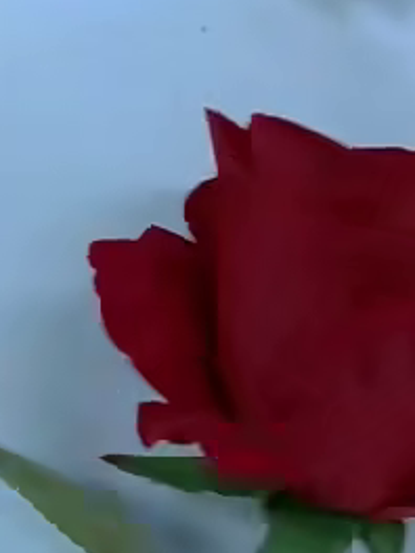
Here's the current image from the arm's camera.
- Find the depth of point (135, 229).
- 6.9 inches
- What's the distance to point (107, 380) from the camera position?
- 6.9 inches
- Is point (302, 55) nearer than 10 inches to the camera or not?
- yes
